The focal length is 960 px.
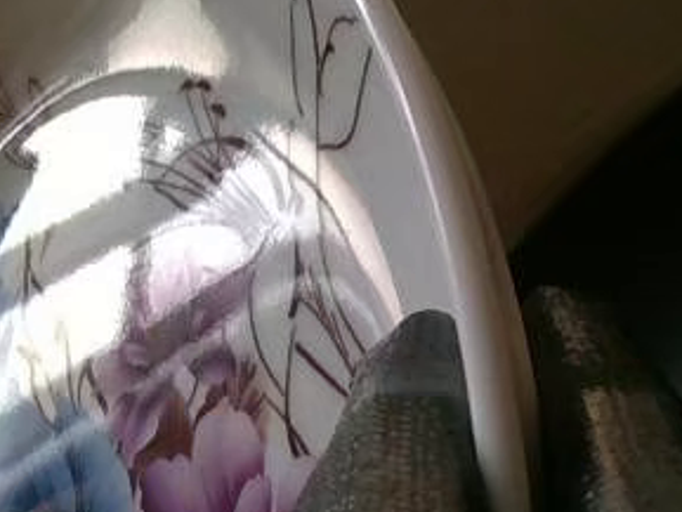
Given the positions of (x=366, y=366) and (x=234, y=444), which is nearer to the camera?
(x=366, y=366)

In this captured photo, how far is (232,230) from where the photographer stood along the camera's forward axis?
130 millimetres

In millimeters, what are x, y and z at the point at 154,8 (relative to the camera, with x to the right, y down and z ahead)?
(-28, -37, 145)

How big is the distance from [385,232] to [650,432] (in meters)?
0.046

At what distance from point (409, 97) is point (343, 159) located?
28 mm

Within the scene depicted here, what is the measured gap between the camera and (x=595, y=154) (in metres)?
0.374

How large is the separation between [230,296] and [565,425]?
6.6cm

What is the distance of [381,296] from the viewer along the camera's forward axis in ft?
0.351

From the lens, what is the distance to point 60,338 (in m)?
0.152

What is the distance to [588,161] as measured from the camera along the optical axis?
375mm

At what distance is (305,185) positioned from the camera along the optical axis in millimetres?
118

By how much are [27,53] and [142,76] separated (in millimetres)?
32

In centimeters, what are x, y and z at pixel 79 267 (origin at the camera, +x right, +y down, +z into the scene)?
(-4.1, 0.2, 15.3)

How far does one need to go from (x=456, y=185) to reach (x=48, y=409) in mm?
94

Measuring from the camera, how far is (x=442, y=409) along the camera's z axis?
7.1 cm

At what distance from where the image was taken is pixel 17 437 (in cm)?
15.4

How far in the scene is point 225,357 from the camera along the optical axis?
0.125 m

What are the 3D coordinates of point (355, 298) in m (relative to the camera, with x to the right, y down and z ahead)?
(0.002, 0.005, 0.110)

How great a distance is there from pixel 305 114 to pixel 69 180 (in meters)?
0.059
